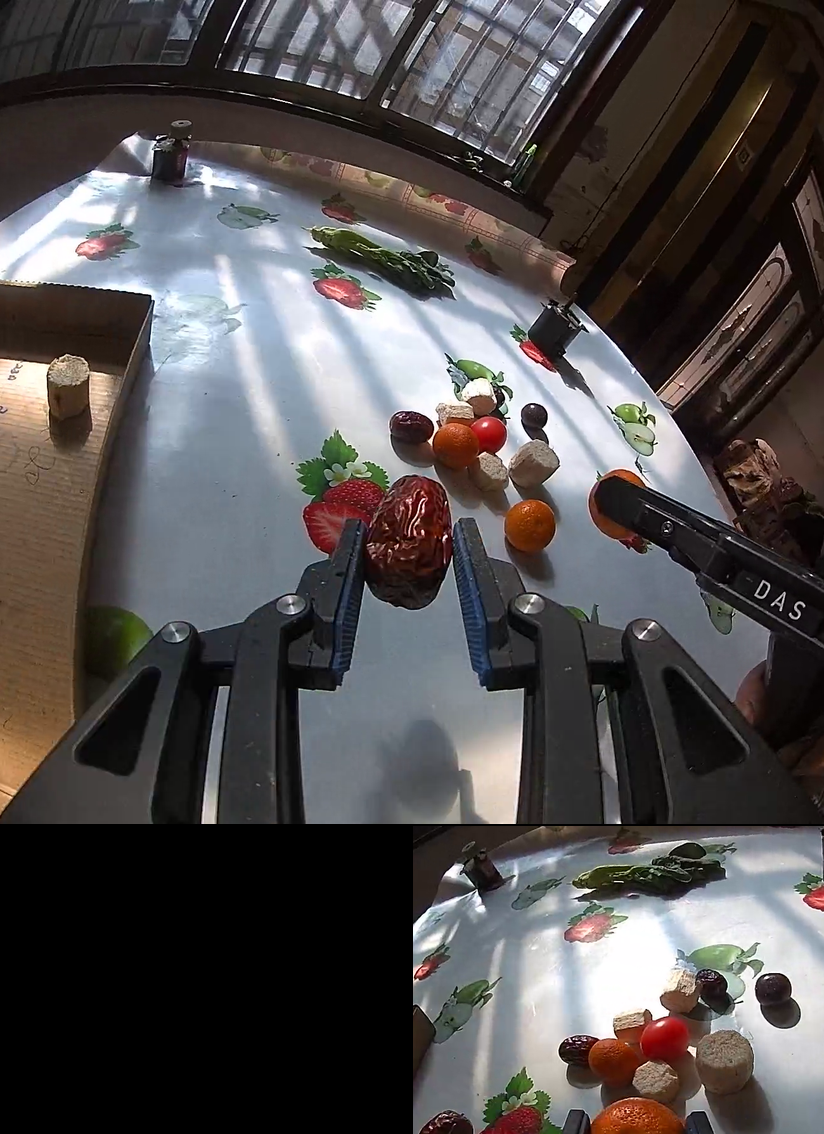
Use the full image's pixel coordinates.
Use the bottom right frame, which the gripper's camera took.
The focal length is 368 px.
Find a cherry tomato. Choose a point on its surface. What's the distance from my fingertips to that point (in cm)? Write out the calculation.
Where the fingertips would meet: at (636, 1125), depth ≈ 12.9 cm
Cherry tomato: at (664, 1036), depth ≈ 22.9 cm
Forward = object depth - fingertip depth = 22.9 - 12.9 = 10.0 cm
Right of the fingertips ≈ 1.8 cm
Down from the fingertips ≈ -2.9 cm
Total distance = √(forward² + right² + down²) = √(10.0² + 1.8² + (-2.9)²) = 10.6 cm
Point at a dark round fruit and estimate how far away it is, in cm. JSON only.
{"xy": [771, 989], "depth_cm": 24.0}
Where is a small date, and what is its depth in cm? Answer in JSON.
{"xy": [579, 1049], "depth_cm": 25.3}
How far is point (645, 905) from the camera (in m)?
0.401
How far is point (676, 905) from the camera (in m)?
0.381
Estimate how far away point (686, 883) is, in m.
0.412
